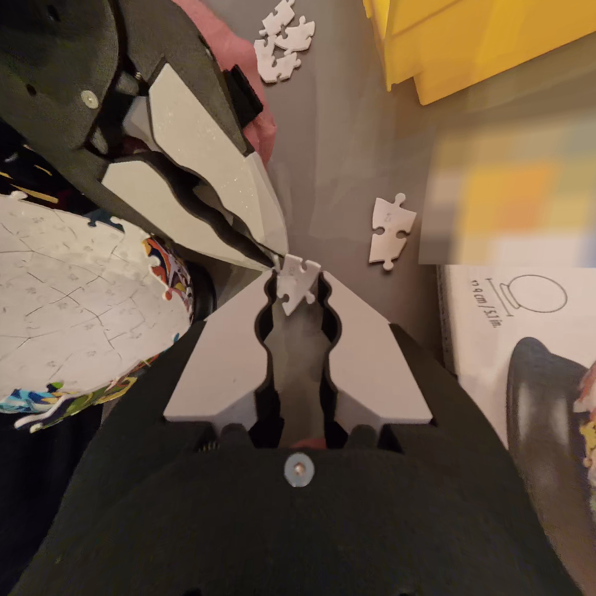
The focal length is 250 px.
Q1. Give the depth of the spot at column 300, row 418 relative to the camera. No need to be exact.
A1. 15 cm

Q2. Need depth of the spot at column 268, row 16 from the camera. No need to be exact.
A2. 23 cm

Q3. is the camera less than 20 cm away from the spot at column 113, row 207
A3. Yes

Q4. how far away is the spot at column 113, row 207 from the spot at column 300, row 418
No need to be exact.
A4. 16 cm

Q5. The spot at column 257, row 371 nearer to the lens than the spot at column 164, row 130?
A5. Yes

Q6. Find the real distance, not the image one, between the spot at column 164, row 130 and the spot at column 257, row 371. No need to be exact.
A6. 11 cm

